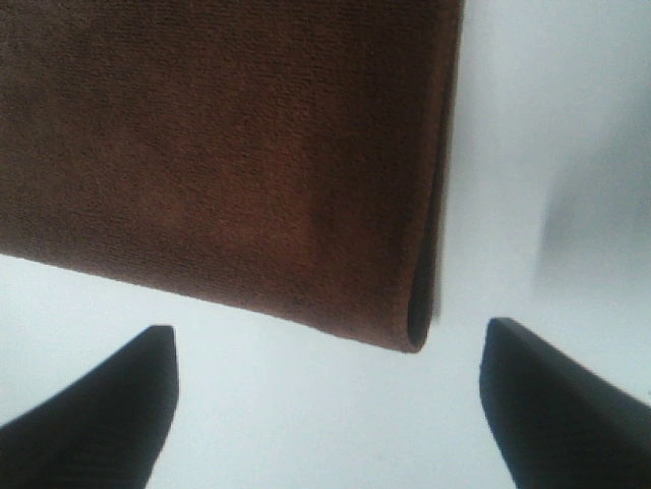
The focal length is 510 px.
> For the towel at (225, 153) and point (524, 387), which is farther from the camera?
the towel at (225, 153)
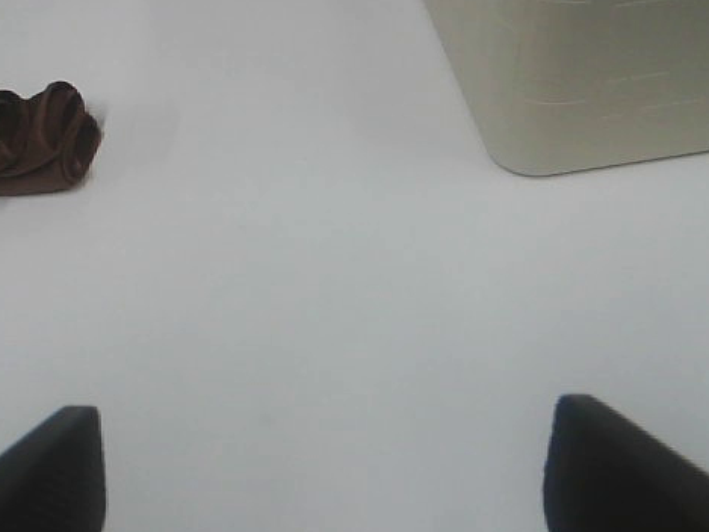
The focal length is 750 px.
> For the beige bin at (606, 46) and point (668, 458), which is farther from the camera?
the beige bin at (606, 46)
